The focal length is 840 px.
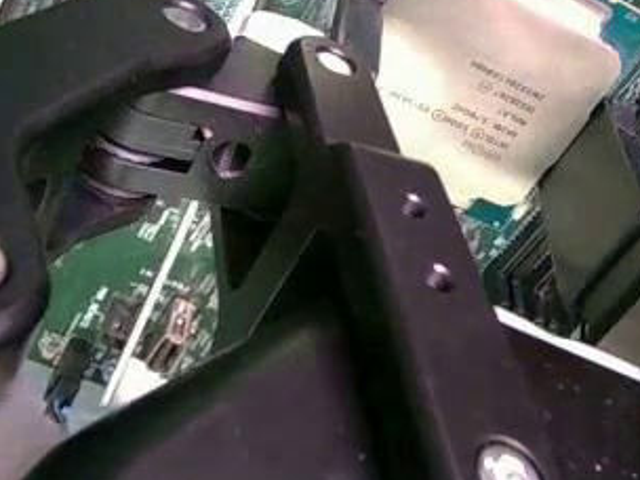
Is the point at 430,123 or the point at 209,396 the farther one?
the point at 430,123

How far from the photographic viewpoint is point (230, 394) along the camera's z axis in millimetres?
69

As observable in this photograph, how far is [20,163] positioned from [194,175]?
0.033m

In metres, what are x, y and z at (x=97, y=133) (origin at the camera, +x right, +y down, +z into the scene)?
(-0.027, -0.013, 0.104)

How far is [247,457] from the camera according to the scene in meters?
0.065

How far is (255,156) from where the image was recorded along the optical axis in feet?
0.363

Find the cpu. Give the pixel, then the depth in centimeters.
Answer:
[500,83], 14.4 centimeters

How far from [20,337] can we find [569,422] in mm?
51

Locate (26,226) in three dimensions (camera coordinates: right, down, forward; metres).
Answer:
(-0.024, -0.001, 0.072)

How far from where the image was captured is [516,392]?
72mm

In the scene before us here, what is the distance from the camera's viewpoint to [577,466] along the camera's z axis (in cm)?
7.9

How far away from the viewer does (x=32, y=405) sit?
70 mm

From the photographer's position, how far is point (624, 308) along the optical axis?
12.1 centimetres

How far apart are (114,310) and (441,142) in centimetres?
10.7

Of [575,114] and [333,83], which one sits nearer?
[333,83]

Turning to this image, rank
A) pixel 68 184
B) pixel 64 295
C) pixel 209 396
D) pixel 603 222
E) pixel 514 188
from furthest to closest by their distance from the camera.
1. pixel 64 295
2. pixel 514 188
3. pixel 603 222
4. pixel 68 184
5. pixel 209 396

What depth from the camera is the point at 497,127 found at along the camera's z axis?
150 mm
